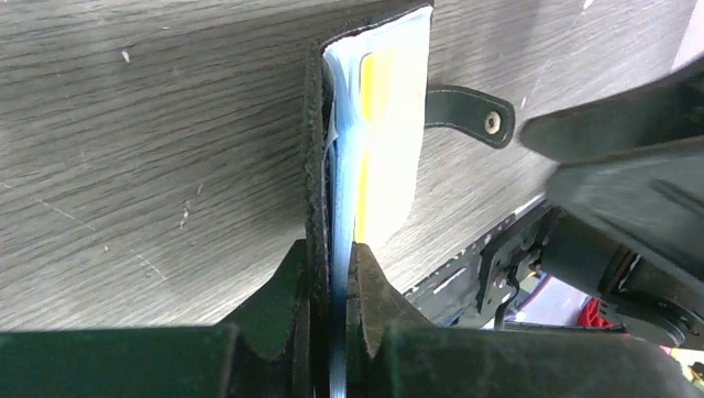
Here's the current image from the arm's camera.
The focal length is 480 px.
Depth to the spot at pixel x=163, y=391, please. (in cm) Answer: Estimated at 3.1 cm.
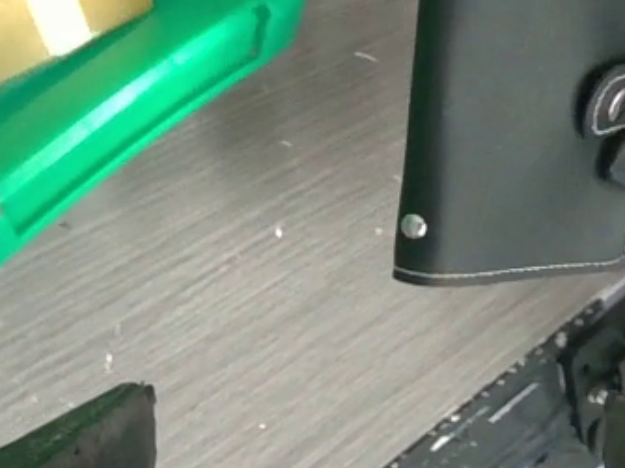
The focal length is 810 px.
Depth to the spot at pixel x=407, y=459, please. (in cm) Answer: Estimated at 37.3 cm.
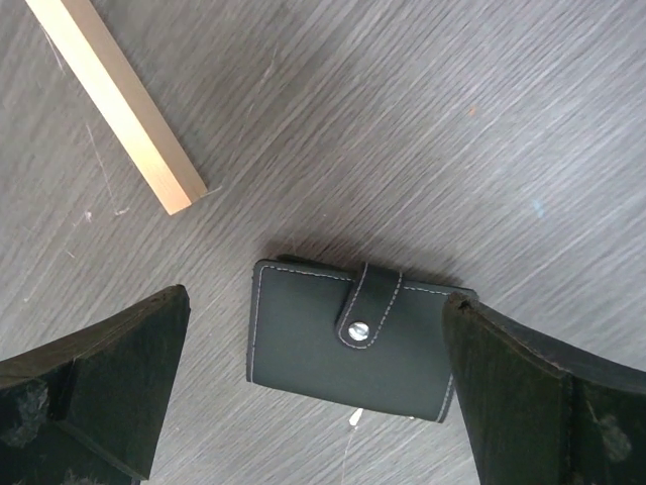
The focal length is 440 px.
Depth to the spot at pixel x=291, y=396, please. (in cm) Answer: Estimated at 24.8 cm.
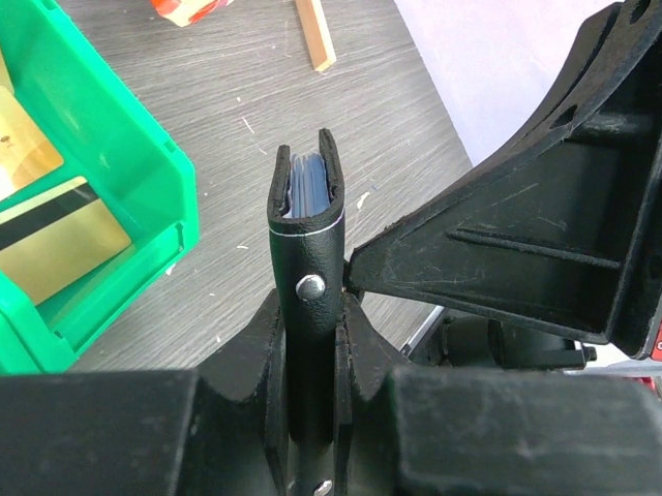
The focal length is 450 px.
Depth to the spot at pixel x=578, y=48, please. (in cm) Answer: Estimated at 15.5 cm.
